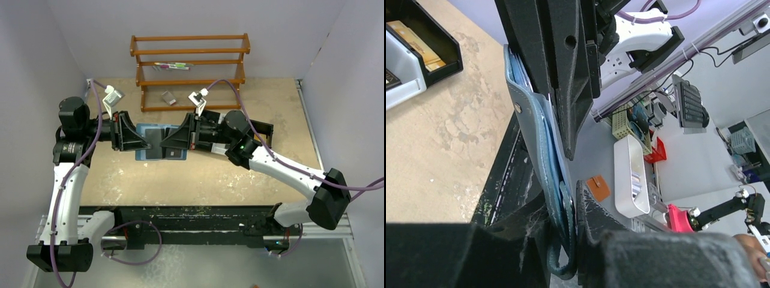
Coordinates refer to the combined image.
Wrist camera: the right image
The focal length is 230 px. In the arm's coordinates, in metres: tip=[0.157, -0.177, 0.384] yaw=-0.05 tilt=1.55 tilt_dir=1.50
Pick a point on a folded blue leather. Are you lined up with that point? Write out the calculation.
Folded blue leather: at (536, 120)
Where the gripper would land if lowered straight down: (408, 278)
Error right in the picture: about -0.047 m, after correcting for the viewing angle (in raw pixels, the point is right of the landing spot)
Error up in the picture: about 0.001 m
Picture right, in the arm's axes = (cos(yaw), sin(yaw)) = (cos(-0.05), sin(-0.05)) = (0.999, -0.050)
Picture up, in the arm's axes = (-sin(yaw), cos(yaw)) = (0.050, 0.999)
Move = error right * picture right + error up * picture up = -0.047 * (0.999, -0.050) + 0.001 * (0.050, 0.999) = (-0.047, 0.003) m
Target = tip + move = (0.157, -0.177) + (-0.047, 0.003) = (0.110, -0.174) m
Distance to move = sqrt((-0.047)^2 + 0.003^2) = 0.047 m
Lined up (within 0.02 m)? 0.047 >= 0.02, so no
